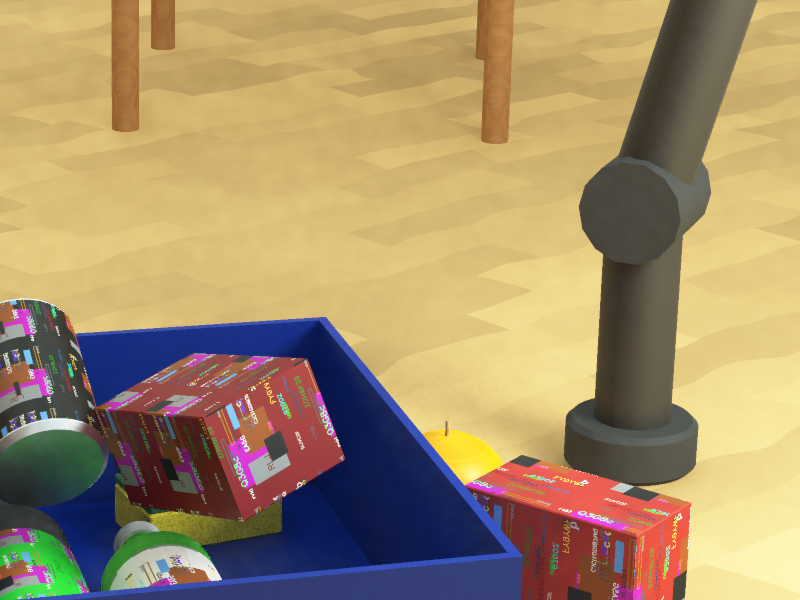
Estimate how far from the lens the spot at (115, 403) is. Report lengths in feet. 4.9 feet
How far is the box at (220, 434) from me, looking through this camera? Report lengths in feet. 4.6 feet
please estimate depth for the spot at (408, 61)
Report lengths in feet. 9.7 feet
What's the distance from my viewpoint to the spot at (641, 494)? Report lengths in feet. 5.0 feet
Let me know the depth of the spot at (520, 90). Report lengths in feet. 9.3 feet
